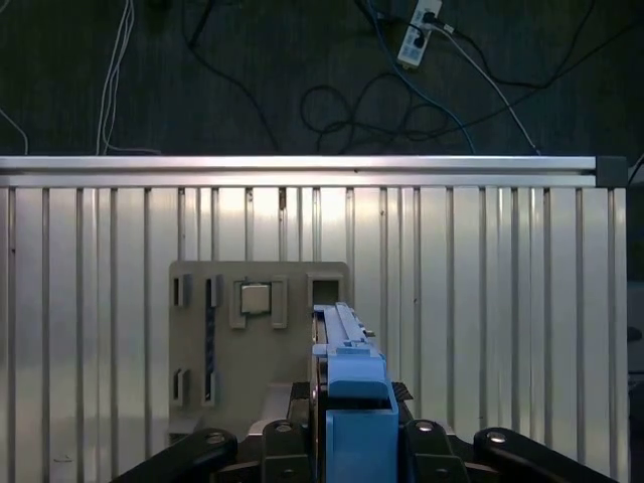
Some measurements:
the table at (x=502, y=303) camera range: 48 cm.
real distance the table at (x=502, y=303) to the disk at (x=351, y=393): 41 cm.
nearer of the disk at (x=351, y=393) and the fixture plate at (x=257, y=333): The disk.
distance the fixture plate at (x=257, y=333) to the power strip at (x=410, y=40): 121 cm.
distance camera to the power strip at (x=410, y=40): 130 cm.
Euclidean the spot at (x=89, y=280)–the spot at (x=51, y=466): 22 cm.
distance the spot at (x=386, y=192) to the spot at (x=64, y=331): 41 cm.
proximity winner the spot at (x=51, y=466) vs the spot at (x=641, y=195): The spot at (x=51, y=466).
